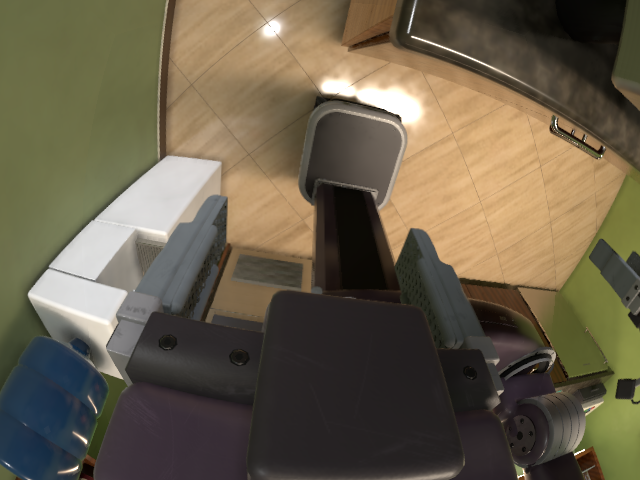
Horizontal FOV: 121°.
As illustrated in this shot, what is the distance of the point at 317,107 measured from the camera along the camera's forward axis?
44.39 inches

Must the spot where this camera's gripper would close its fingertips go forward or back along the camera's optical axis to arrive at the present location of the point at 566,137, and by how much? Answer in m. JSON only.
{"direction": "forward", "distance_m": 0.124}

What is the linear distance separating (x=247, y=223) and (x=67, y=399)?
1.281 metres

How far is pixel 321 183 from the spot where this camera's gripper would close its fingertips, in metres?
1.076

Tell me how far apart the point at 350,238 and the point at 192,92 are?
1.022 metres

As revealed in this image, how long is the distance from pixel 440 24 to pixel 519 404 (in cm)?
45.7

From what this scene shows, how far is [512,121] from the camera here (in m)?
1.266

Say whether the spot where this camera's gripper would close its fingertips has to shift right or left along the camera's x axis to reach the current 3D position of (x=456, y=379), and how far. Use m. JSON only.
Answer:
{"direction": "right", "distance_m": 0.038}

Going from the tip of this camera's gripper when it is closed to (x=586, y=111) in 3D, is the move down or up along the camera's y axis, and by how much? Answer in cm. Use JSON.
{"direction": "up", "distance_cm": 8.0}

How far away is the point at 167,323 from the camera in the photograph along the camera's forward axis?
0.067 meters

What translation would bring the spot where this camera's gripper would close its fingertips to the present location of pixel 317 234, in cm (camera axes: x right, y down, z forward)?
(-0.6, -1.4, 76.5)

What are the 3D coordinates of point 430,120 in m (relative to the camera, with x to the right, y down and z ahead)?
(0.525, -0.568, 1.298)

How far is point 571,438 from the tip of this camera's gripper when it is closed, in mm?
440

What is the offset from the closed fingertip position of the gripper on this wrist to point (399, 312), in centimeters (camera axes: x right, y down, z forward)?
(1.7, 1.7, -10.2)

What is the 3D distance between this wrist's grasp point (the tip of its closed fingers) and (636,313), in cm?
32.3

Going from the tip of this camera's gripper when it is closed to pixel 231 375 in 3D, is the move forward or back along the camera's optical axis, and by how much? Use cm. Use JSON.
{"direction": "back", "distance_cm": 9.8}

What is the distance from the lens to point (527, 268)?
71.75 inches

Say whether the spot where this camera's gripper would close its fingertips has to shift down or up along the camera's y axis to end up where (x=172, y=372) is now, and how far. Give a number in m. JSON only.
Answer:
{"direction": "down", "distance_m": 0.032}

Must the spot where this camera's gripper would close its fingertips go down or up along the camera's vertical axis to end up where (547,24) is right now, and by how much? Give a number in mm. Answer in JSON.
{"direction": "up", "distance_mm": 117}

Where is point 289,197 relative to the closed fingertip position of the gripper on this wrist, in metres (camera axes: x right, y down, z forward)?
(-0.155, -0.215, 1.381)
